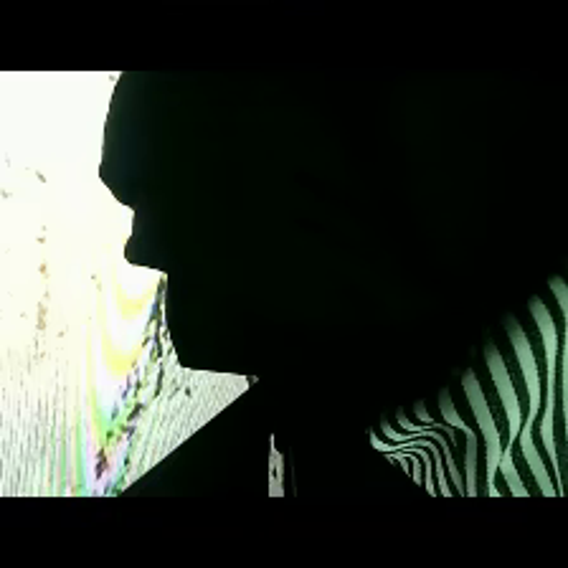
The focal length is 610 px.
the spot at pixel (36,335) depth value ... 20.0 cm.
depth at the spot at pixel (24,252) ... 19.0 cm.
depth of the spot at pixel (117,282) ... 21.3 cm.
camera depth of the spot at pixel (145,445) ... 23.7 cm.
the spot at pixel (178,386) → the spot at pixel (117,282) length ... 5.2 cm.
Euclidean the spot at pixel (36,335)–the spot at pixel (128,401) ... 4.5 cm.
sensor-to-spot at pixel (128,401) distance ... 22.8 cm.
